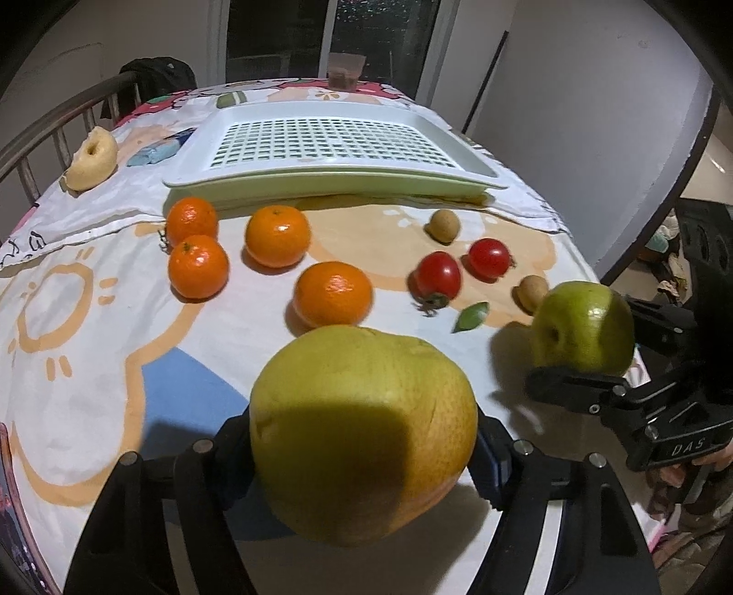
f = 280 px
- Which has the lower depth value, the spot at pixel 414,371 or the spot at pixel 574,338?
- the spot at pixel 414,371
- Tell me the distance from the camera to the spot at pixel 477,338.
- approx. 0.158 meters
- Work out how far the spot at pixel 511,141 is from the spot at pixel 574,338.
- approx. 1.984 meters
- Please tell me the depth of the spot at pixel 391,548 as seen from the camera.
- approx. 0.087 meters
